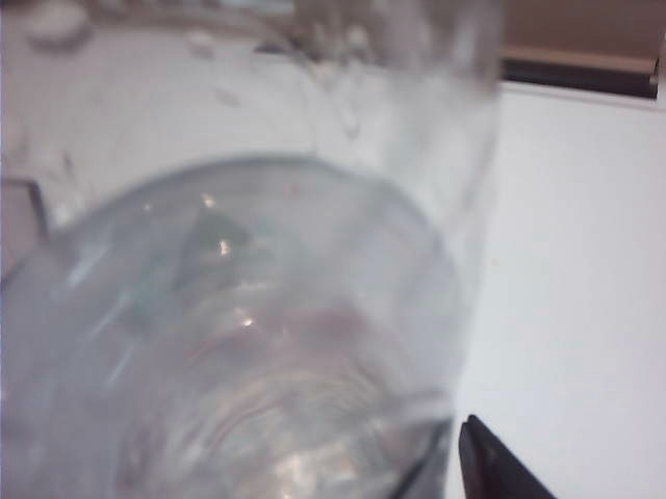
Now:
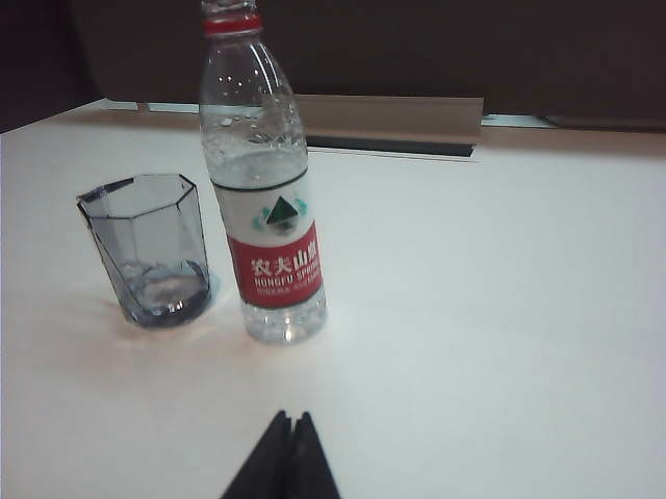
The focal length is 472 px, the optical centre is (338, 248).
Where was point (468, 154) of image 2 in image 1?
[653, 94]
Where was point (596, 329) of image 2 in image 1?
out of view
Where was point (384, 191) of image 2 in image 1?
[508, 172]
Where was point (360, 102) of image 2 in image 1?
out of view
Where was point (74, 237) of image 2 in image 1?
out of view
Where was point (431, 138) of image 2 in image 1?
[572, 62]
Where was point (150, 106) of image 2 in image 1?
out of view
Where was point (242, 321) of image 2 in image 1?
out of view
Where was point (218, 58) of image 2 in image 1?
out of view
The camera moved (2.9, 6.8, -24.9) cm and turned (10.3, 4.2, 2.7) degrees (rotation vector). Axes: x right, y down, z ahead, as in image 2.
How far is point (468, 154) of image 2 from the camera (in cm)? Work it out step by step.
Match in image 1: (653, 94)
Lens distortion: small
Corrected for the turn = (653, 94) rotated by (-10.3, -4.2, -2.7) degrees = (589, 176)
Parallax in x = 589 - 468 = 121 px
Pixels from centre = 589 - 338 = 251 px
Depth = (focal length × move right - pixels from centre × move ahead) / parallax = (472 × 2.9 - 251 × (-24.9)) / 121 = (1368.8 - (-6249.9)) / 121 = 7618.7 / 121 = 63.0 cm
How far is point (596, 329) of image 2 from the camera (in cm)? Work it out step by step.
Match in image 1: out of view, so can't triangulate
Depth ≈ 33.3 cm
